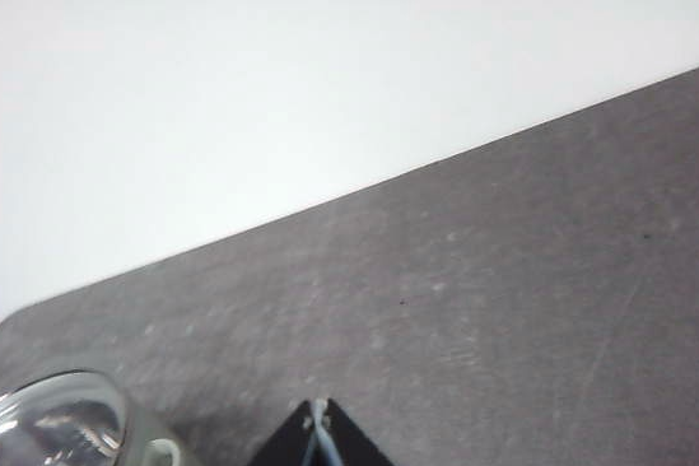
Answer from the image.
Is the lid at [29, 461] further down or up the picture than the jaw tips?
Down.

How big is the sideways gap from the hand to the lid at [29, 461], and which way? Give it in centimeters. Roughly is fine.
24cm left.

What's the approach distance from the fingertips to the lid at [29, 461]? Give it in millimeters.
~292mm.

